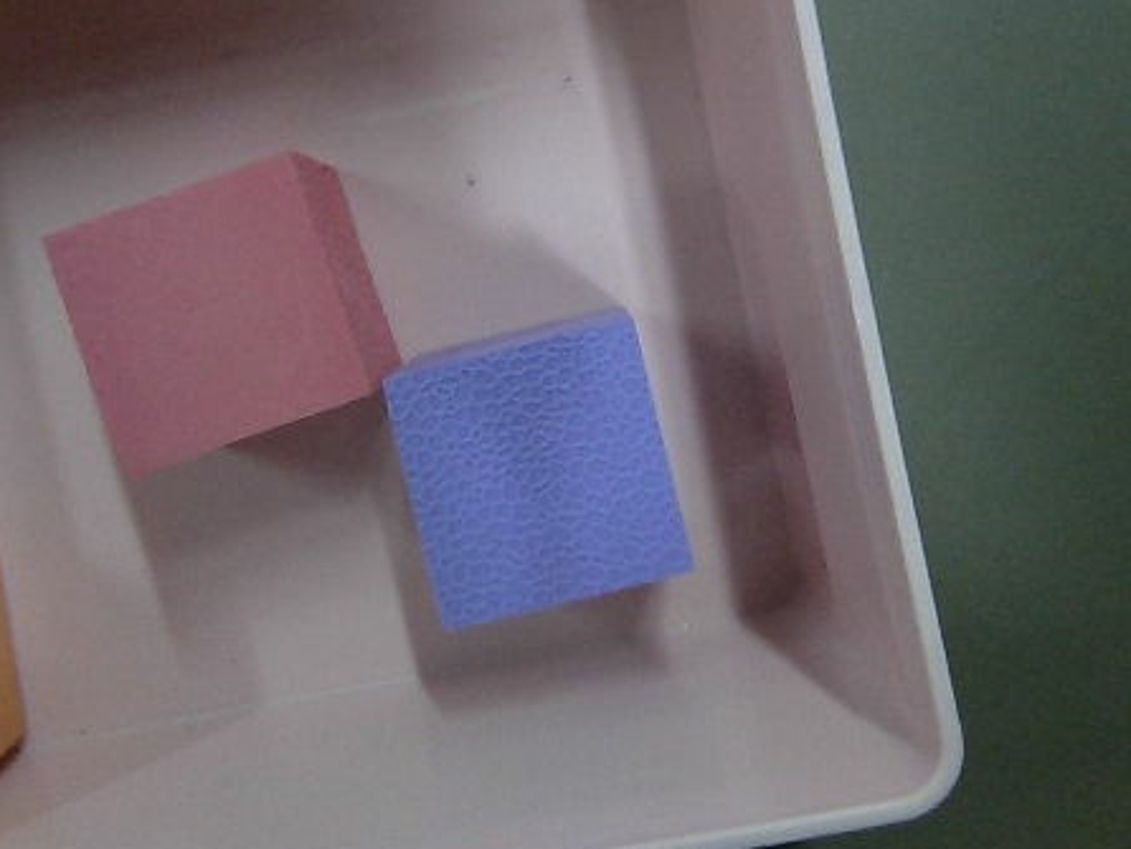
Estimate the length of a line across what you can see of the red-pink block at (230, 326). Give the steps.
Physical size: about 6.0 cm
Edges: (182, 188), (266, 430)
Apparent size = sqrt((266 - 182)^2 + (430 - 188)^2) = 256 px
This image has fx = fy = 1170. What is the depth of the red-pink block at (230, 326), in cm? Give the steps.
Depth = focal length * physical size / apparent size = 1170 * 6.0 / 256 = 27.4 cm
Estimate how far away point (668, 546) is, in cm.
27.0
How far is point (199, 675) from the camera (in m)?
0.34
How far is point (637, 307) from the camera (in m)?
0.33
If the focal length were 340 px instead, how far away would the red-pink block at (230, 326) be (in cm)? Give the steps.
Depth = focal length * physical size / apparent size = 340 * 6.0 / 256 = 8.0 cm
